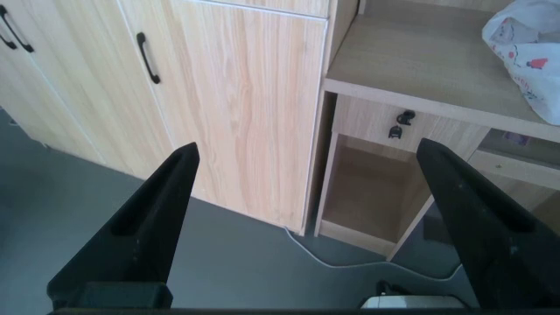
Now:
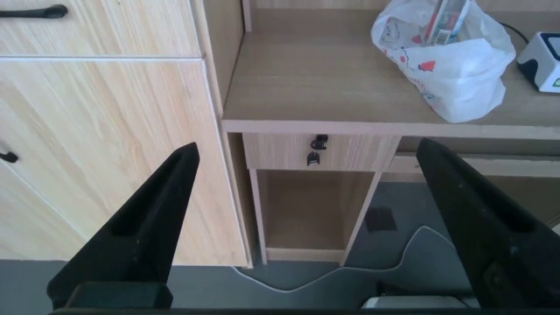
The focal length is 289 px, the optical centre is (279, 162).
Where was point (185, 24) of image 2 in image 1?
out of view
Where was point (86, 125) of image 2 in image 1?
[216, 63]
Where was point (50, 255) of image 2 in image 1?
[146, 175]
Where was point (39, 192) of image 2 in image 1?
[160, 116]
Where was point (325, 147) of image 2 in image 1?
[409, 123]
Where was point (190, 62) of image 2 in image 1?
[316, 21]
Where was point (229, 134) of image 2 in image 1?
[326, 93]
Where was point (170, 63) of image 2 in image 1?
[300, 19]
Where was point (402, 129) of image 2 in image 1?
[493, 121]
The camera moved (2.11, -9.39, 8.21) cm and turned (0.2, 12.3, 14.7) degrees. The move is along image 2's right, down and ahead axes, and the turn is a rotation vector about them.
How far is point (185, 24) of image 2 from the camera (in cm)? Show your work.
In image 1: out of view, so can't triangulate
Depth ≈ 36.0 cm
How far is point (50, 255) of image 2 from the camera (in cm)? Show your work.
In image 1: (146, 175)
Lens distortion: small
Without the rotation = (146, 175) rotated by (-0.2, -12.3, -14.7) degrees = (71, 224)
Disparity in y = 224 − 255 = -31 px
Pixels from centre = 224 − 162 = 62 px
Depth = (focal length × move down − pixels from centre × move ahead) ÷ disparity = (289 × (-9.39) − 62 × 8.21) ÷ (-31) = (-2713.71 − 509.02) ÷ (-31) = -3222.73 ÷ (-31) = 104.0 cm
